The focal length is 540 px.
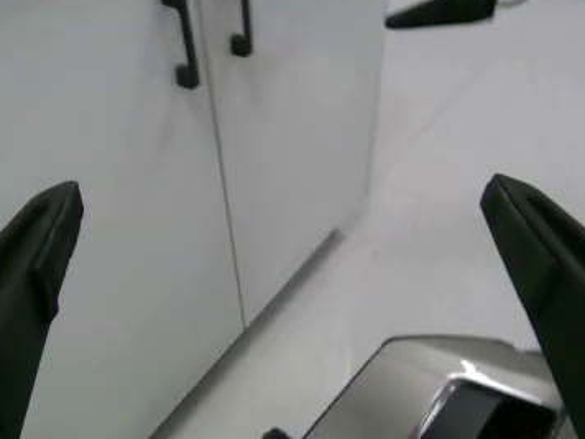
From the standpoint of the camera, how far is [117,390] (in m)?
0.635

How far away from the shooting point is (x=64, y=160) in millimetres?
454

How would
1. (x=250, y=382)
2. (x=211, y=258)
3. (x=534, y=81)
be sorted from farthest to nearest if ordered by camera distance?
(x=534, y=81) > (x=250, y=382) > (x=211, y=258)

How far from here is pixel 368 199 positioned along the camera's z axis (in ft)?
4.042

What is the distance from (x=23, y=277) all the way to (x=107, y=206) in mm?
442

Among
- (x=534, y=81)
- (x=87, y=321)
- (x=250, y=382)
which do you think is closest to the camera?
(x=87, y=321)

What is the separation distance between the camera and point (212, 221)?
68.4 cm

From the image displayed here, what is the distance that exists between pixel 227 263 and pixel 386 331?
0.391 m

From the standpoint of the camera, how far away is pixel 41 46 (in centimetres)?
39.9

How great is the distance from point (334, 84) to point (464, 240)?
1.674ft

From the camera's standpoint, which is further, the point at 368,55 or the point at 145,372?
the point at 368,55

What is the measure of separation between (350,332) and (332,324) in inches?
1.41

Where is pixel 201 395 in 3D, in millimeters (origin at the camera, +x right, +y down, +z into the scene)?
(-156, 296, 893)

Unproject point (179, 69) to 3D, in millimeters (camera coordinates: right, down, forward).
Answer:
(-112, -147, 526)

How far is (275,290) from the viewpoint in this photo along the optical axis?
3.033ft

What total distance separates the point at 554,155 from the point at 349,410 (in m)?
0.980

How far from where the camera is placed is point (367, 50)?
2.911 ft

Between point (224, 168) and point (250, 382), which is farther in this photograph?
point (250, 382)

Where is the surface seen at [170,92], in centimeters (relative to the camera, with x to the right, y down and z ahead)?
(-12.5, -12.7, 53.7)

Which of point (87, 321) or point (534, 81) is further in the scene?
point (534, 81)

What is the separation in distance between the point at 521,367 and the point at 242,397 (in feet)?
1.427

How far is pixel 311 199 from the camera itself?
3.013 feet

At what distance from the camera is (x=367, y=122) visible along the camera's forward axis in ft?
3.263
